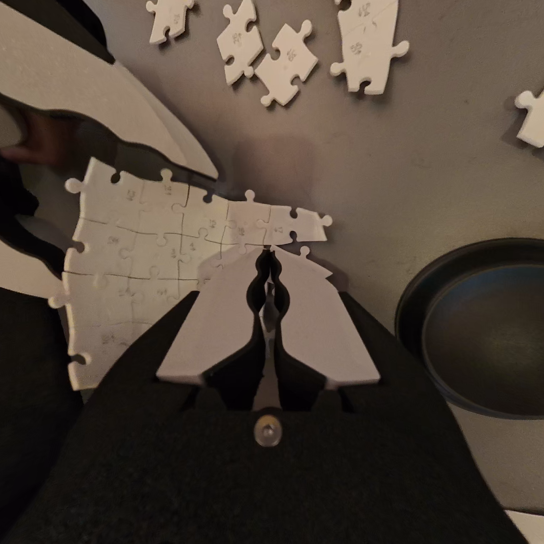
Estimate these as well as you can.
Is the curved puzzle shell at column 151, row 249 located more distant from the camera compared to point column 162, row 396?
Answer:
Yes.
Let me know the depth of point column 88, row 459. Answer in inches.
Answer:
I'd say 1.9 in.
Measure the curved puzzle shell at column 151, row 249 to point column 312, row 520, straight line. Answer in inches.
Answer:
Straight line: 4.5 in.
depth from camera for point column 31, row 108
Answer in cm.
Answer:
Its depth is about 8.5 cm.
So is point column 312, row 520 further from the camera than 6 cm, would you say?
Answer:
No.
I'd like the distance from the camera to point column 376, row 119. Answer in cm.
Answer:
I'd estimate 11.8 cm.
